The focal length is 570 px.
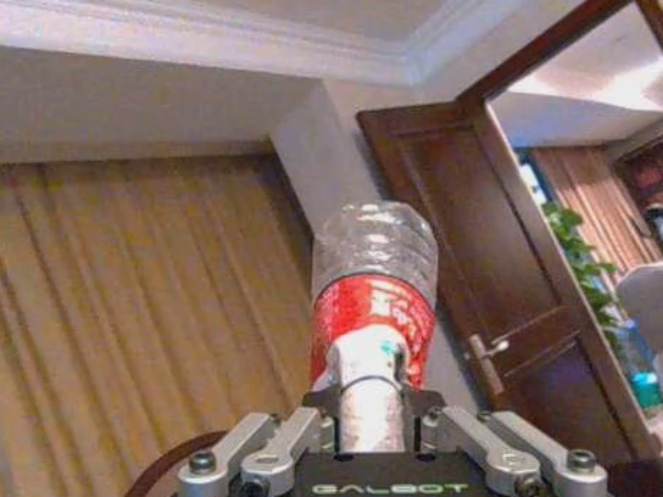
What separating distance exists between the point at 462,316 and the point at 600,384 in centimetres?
77.5

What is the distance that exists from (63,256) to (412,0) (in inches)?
72.17

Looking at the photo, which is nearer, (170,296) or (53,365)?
(53,365)

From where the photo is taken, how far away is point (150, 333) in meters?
2.31

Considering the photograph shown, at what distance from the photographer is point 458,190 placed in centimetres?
242.6

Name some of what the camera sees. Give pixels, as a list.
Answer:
- bottle [373, 308]

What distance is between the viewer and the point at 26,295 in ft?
6.80

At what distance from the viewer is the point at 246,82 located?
7.316 feet

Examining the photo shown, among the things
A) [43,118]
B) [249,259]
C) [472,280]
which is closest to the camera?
[43,118]

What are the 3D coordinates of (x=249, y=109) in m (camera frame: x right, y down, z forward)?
(-0.350, -0.594, 2.460)

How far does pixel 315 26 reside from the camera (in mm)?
2459

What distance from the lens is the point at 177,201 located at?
106.32 inches

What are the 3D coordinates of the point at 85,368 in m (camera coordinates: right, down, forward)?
(-0.910, 0.446, 2.088)

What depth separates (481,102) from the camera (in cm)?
266.5

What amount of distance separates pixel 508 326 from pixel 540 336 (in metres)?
0.17

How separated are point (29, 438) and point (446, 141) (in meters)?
1.98

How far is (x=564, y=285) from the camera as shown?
98.17 inches

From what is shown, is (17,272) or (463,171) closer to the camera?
(17,272)
